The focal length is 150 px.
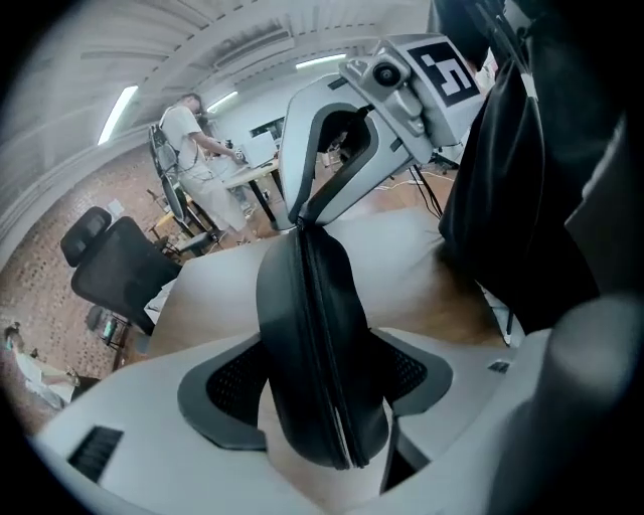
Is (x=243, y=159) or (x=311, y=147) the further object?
(x=243, y=159)

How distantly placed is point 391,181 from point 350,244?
7.183 feet

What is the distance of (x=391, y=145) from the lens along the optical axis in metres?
0.092

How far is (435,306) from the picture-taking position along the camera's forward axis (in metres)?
0.188

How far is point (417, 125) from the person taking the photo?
0.082m

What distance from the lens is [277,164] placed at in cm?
108.6

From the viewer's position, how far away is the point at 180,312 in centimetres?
31.4

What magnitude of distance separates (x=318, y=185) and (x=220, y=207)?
164.3 cm

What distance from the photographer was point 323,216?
103mm

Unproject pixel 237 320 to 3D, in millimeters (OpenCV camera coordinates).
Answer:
(-157, 135, 265)

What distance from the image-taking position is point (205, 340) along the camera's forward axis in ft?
0.812

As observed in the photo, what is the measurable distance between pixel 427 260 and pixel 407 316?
11.4 centimetres

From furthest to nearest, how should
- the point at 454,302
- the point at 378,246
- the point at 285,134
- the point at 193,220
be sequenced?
the point at 193,220
the point at 378,246
the point at 454,302
the point at 285,134

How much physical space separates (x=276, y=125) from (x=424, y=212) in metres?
6.123

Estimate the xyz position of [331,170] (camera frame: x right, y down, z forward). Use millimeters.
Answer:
(266, -1575, 2698)

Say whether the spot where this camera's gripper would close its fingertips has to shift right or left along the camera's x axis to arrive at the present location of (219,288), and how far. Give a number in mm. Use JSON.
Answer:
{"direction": "left", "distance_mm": 252}

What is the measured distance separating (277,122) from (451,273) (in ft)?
20.533

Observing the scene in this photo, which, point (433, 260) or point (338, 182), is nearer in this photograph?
point (338, 182)

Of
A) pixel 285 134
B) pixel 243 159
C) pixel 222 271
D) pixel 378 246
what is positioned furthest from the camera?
pixel 243 159

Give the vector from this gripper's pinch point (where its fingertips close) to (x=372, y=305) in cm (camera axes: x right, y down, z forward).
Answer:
(7.7, 2.9, 11.0)

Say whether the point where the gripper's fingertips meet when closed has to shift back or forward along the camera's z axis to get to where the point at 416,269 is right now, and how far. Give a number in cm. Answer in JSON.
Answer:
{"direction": "forward", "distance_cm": 12.5}

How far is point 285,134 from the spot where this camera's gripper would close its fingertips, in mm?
135

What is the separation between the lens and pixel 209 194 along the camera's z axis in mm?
1127

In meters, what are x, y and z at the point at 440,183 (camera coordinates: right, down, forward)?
(1.738, -0.979, 1.698)

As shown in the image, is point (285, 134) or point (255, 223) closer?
point (285, 134)

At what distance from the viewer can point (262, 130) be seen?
14.126 ft

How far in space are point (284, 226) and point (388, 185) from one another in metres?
1.545
